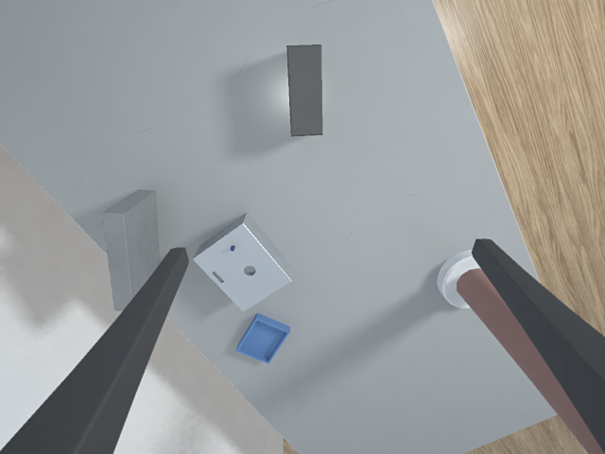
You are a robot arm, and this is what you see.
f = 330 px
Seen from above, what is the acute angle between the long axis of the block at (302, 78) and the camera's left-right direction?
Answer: approximately 88 deg
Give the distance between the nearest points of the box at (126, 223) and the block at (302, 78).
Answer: approximately 19.0 cm
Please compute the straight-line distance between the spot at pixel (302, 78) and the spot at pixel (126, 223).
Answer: approximately 24.0 cm
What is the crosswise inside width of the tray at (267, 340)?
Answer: approximately 5.2 cm
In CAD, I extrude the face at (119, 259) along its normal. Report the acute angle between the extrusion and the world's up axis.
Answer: approximately 0 deg
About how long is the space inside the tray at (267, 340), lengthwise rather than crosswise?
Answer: approximately 6.5 cm
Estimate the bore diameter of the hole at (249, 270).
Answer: approximately 1.5 cm
